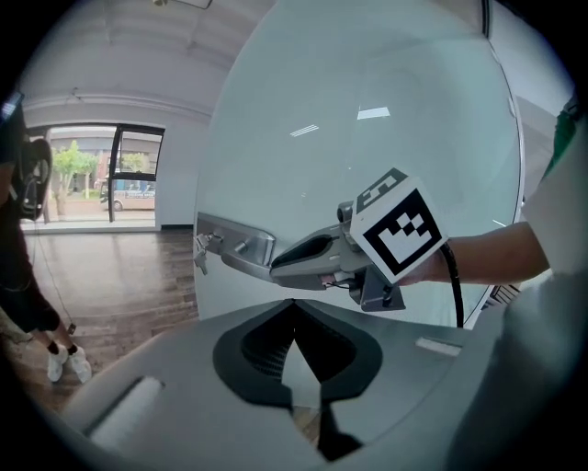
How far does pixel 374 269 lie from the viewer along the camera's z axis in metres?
0.10

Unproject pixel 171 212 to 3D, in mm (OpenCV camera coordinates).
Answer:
(-2233, -347, 2011)

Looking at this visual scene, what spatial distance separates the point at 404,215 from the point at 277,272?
0.14 m

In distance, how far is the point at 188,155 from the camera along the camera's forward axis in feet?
6.12

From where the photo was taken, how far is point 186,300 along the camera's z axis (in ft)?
3.44

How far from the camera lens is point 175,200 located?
1992 mm

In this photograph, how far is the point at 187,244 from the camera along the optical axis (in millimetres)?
1883

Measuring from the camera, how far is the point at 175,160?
5.728 ft

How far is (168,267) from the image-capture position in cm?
131.7

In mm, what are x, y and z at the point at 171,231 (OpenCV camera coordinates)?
(-2244, -13, 2032)

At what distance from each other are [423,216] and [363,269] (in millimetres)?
61

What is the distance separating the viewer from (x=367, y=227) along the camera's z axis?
0.287 feet

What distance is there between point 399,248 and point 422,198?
39mm

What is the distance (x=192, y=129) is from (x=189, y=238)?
1895 millimetres

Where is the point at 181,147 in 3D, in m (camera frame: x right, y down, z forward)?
(-1.909, -1.424, 1.730)

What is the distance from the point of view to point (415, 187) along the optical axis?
2.84 inches

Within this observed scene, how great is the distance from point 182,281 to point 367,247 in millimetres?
1801
